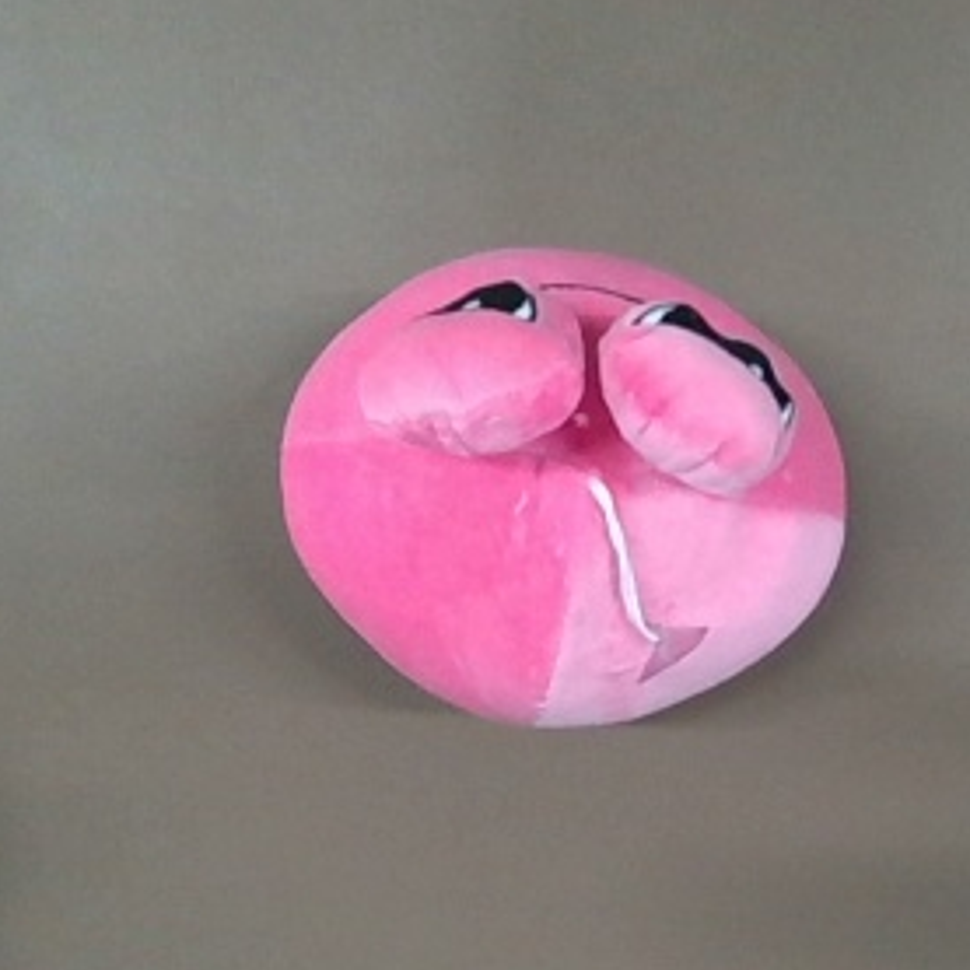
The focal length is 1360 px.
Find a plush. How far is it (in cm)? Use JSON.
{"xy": [562, 481], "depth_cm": 37.9}
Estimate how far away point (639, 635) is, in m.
0.406
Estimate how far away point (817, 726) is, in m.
0.534
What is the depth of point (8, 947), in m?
0.570
